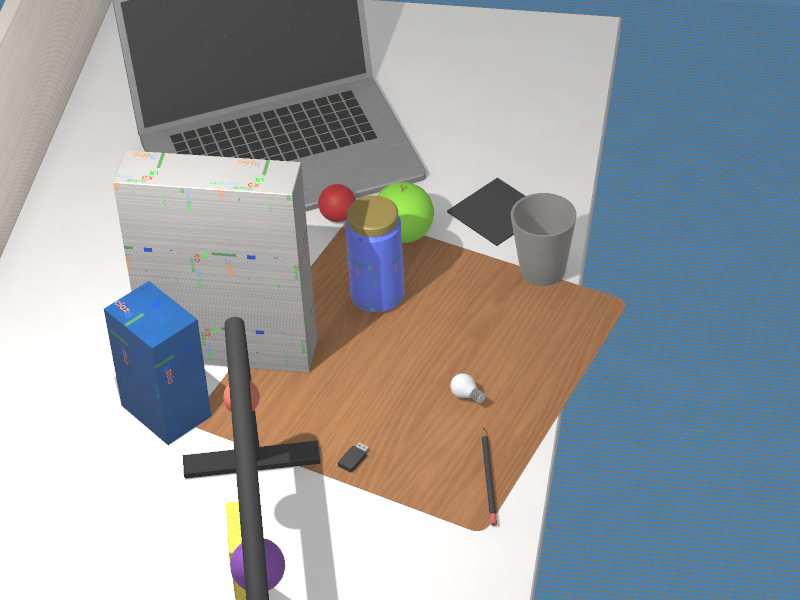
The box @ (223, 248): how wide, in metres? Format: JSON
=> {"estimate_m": 0.22}
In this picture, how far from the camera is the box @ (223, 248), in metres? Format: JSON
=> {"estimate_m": 2.53}
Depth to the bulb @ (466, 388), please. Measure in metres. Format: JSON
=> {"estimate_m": 2.60}
